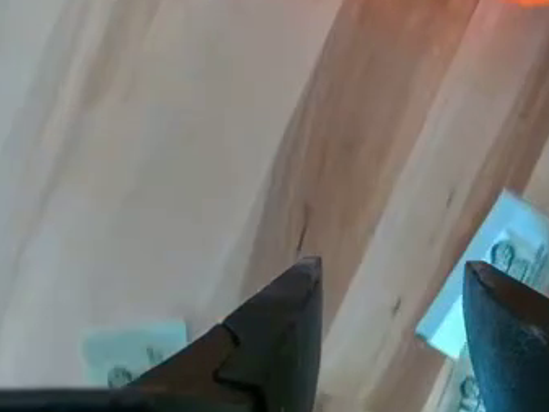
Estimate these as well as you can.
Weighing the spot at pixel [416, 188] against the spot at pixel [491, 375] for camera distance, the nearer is the spot at pixel [491, 375].
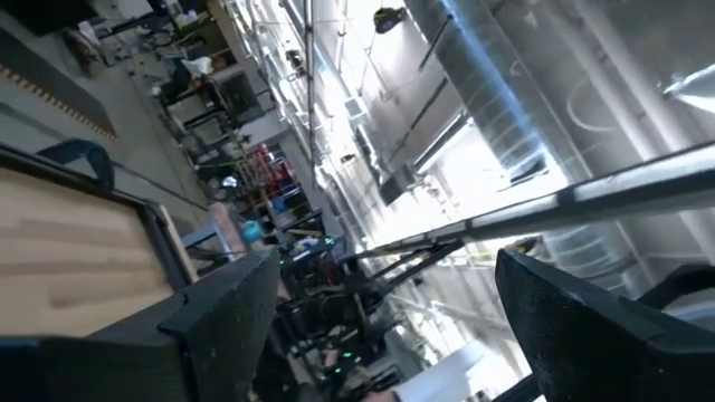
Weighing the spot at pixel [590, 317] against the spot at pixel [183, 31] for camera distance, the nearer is the spot at pixel [590, 317].
